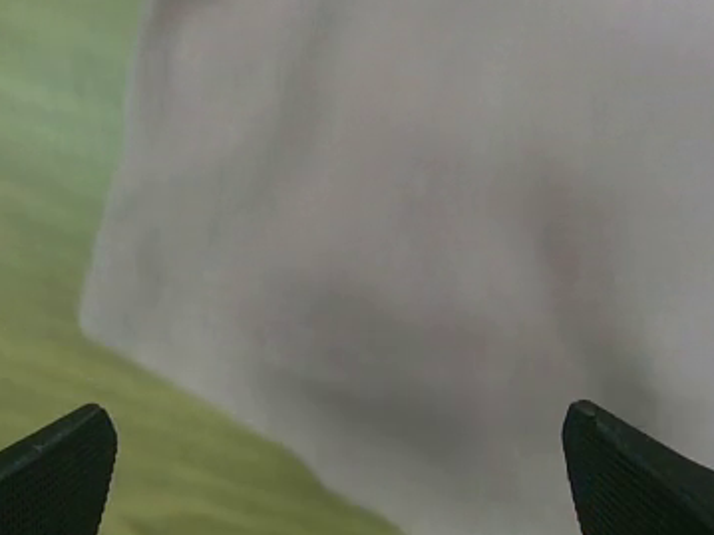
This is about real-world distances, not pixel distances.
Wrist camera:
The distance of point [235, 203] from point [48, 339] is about 6.7cm.
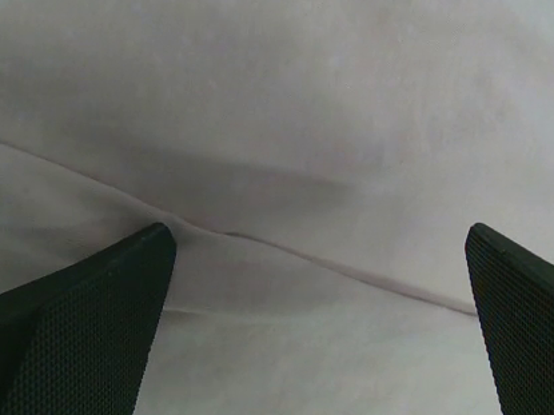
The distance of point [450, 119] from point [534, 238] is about 7.4cm.
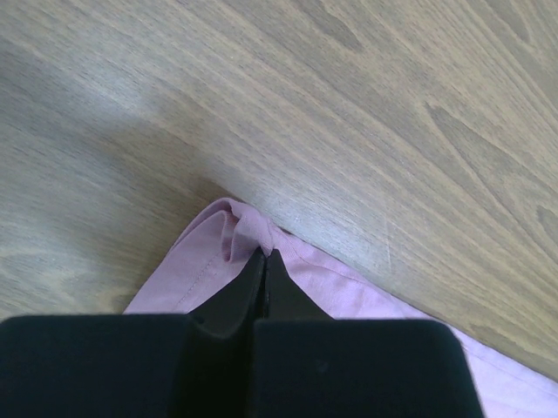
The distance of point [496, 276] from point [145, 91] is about 24.5cm.
